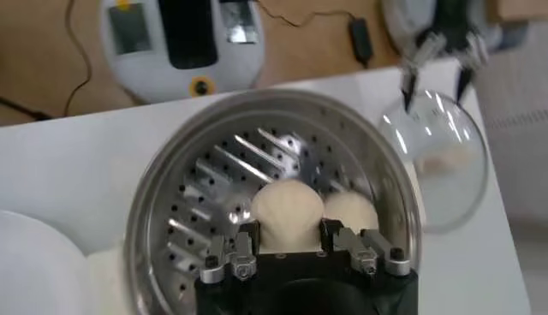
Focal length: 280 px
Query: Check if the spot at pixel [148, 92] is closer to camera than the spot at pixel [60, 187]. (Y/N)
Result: N
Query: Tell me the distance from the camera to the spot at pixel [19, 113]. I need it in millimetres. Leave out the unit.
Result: 1022
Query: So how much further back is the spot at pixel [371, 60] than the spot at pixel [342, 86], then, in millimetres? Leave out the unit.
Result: 947
